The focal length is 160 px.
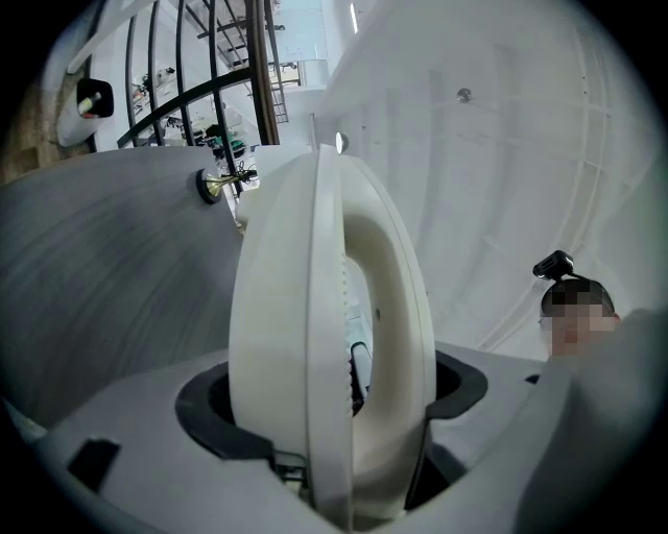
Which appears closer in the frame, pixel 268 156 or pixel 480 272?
pixel 268 156

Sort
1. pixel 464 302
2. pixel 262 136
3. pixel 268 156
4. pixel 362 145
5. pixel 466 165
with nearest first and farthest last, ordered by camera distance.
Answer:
1. pixel 268 156
2. pixel 262 136
3. pixel 466 165
4. pixel 464 302
5. pixel 362 145

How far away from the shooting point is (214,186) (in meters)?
0.423

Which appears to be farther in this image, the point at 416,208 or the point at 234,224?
the point at 416,208

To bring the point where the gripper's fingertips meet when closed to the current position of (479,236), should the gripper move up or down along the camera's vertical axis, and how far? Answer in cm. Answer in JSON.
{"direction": "up", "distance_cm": 51.7}

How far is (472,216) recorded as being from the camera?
202.5 cm

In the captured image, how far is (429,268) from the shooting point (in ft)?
11.130

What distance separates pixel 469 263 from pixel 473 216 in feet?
2.656

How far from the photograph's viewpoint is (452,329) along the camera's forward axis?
2.827 meters

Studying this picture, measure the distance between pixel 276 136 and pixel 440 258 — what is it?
3.500 meters

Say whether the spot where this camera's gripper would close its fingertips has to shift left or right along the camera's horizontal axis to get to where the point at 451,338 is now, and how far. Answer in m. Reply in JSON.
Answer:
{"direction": "right", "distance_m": 2.589}

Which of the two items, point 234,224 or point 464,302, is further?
point 464,302

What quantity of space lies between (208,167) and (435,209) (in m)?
3.586

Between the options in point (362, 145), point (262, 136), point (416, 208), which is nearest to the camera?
point (262, 136)

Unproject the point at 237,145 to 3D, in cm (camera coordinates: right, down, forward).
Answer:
(-368.9, -459.1, 462.2)

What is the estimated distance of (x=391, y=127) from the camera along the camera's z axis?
311.7cm

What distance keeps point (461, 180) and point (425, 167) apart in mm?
974

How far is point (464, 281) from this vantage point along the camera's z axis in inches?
95.34

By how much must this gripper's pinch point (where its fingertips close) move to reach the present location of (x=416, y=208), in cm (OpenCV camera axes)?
(195.5, -142.0, 328.3)

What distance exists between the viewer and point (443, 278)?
299.3cm

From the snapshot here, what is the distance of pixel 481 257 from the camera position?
2.002 metres

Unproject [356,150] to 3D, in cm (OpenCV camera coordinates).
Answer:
(78.1, -404.8, 483.4)

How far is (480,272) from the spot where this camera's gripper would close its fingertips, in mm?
3106

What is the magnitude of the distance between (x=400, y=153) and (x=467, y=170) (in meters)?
1.936

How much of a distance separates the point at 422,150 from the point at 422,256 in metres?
2.388

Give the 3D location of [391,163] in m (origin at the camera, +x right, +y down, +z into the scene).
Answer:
(1.556, -2.768, 3.705)

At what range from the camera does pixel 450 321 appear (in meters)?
2.881
